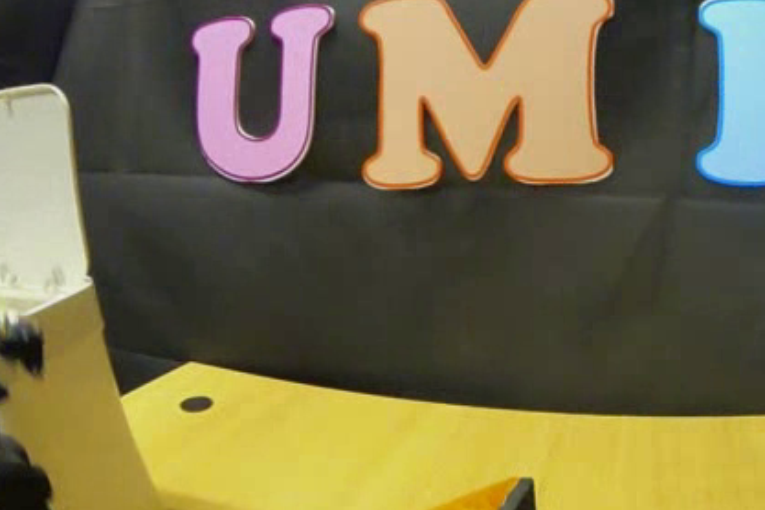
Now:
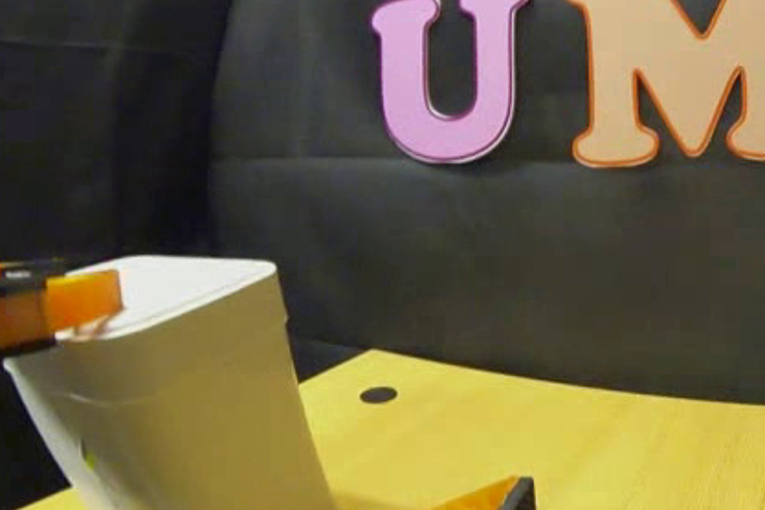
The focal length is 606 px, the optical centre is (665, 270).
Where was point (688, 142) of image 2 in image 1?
[468, 166]
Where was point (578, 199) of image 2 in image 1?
[369, 218]
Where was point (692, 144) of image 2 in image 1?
[472, 168]
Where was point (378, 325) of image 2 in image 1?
[194, 338]
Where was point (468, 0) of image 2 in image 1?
[278, 25]
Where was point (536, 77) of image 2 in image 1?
[333, 102]
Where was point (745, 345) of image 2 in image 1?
[522, 357]
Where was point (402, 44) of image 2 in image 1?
[217, 65]
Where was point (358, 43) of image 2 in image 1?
[179, 62]
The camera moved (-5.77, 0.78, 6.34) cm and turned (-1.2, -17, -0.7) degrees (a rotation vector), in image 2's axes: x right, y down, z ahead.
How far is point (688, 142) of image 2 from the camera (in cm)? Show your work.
Match in image 1: (468, 166)
Lens distortion: too large to triangulate
Estimated depth ≈ 75.7 cm
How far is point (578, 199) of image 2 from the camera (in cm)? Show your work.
Match in image 1: (369, 218)
Lens distortion: too large to triangulate
Estimated depth ≈ 80.8 cm
